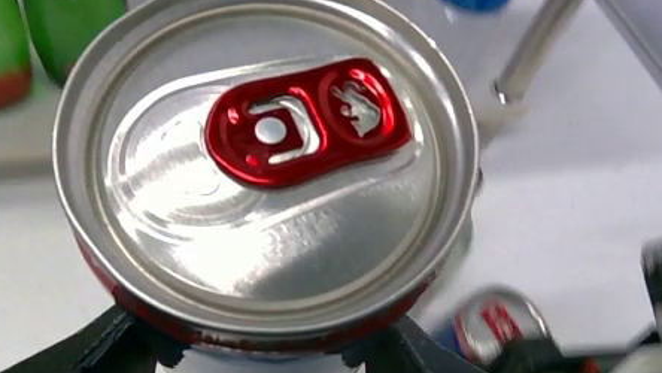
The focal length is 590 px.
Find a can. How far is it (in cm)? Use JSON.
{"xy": [267, 135], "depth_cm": 9.8}
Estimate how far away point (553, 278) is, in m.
0.496
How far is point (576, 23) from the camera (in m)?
0.707
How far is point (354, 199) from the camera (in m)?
0.096
